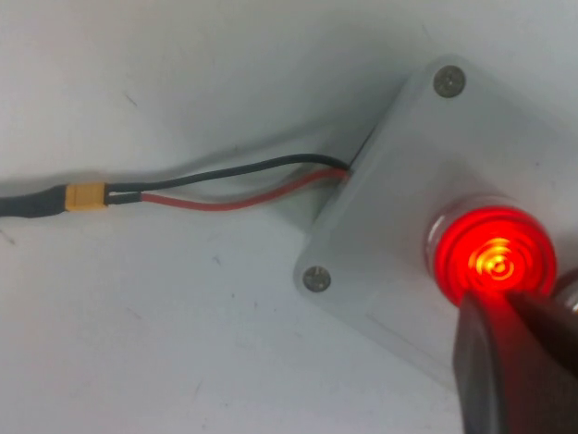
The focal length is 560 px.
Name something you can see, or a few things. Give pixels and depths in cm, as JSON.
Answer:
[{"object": "glowing button", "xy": [494, 254], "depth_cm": 13.2}]

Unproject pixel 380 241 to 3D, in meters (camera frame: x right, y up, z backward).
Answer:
(0.024, -0.006, -0.149)

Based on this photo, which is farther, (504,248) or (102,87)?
(102,87)

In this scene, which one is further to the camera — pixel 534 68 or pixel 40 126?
pixel 40 126

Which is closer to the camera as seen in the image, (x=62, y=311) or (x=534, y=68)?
(x=534, y=68)

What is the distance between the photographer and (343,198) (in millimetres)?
149

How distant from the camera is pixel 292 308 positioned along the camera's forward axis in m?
0.220

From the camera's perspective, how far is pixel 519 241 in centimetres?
13.0

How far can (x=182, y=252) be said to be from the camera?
22.2 cm

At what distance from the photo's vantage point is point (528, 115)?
5.52 inches

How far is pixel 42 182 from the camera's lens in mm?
225

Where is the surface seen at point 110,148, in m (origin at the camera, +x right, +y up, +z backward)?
(-0.070, 0.027, -0.219)

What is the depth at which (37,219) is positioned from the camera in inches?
8.98

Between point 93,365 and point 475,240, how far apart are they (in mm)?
174

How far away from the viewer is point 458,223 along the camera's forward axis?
133 mm

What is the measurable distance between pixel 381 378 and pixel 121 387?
0.109 metres

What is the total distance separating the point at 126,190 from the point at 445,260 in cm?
13.3

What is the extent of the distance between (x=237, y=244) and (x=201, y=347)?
46 mm
